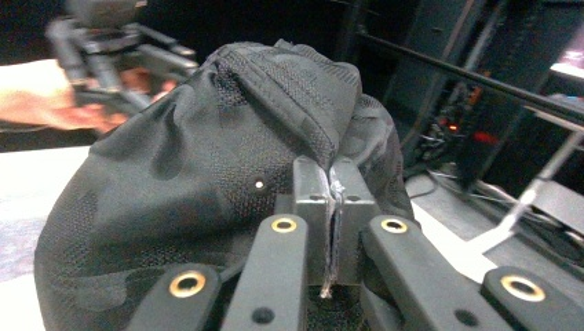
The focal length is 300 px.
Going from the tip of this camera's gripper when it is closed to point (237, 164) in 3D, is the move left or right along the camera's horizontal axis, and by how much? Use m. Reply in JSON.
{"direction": "left", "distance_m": 0.031}

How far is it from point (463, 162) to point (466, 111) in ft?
1.104

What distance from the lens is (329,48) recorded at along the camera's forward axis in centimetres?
152.9

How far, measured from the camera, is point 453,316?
0.047 meters

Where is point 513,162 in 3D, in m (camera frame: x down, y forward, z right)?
(-0.019, 1.848, 1.378)

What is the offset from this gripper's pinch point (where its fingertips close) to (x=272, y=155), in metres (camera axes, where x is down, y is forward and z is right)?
(-0.011, 0.011, -0.017)

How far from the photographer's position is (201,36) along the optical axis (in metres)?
1.200

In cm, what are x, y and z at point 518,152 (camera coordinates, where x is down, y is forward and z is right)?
(-7.8, 181.6, 138.8)

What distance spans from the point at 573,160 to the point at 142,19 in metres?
2.076

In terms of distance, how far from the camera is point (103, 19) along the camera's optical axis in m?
0.243

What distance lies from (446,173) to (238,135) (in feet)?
7.314

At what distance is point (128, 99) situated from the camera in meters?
0.215

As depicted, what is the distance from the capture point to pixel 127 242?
0.117 meters

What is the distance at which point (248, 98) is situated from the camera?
136mm

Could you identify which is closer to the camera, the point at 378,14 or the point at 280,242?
the point at 280,242

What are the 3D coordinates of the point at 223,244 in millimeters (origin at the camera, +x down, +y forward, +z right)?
(33, 123, -28)

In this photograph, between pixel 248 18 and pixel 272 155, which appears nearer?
pixel 272 155

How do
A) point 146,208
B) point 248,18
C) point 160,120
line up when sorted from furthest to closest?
point 248,18 → point 160,120 → point 146,208

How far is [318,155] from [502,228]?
6.157ft

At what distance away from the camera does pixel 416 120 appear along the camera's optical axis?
5.012 ft

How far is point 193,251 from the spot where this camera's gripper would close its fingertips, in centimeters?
5.7

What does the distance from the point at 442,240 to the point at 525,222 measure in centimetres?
162.6

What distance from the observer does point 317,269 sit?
82 millimetres

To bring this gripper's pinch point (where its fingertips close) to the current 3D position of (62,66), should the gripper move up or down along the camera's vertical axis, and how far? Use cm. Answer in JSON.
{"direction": "up", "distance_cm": 8.0}

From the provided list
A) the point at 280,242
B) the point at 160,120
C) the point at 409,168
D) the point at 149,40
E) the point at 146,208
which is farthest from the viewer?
the point at 409,168

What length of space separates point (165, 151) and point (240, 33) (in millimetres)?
1274

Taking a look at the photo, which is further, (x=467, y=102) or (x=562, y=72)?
(x=467, y=102)
